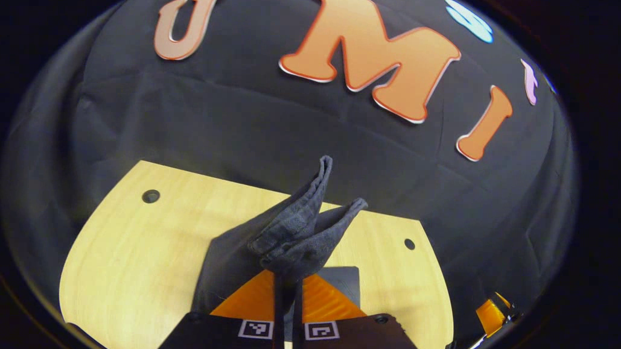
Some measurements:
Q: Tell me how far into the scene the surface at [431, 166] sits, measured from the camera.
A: 533 millimeters from the camera.
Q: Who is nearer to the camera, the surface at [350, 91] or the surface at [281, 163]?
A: The surface at [350, 91] is nearer the lens.
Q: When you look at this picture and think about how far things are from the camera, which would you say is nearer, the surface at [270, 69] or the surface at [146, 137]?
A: The surface at [270, 69] is in front.
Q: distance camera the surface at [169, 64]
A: The camera is 323 millimeters from the surface at [169, 64].
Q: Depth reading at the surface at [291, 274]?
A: That's 117 millimeters.
